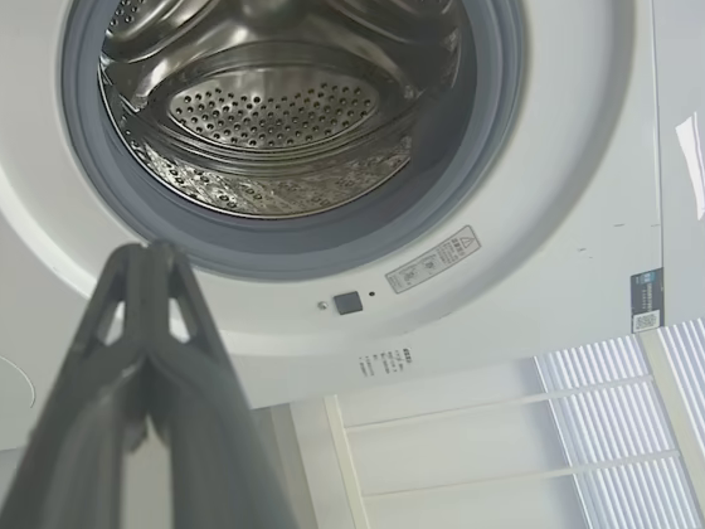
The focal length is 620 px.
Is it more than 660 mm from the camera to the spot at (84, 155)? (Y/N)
N

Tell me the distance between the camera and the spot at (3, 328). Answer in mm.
554 mm

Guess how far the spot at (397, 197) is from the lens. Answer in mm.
555 mm

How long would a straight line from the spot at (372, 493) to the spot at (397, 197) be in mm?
1658 mm

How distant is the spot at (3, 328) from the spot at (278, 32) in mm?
521 mm

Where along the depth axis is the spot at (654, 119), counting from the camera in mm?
510 mm

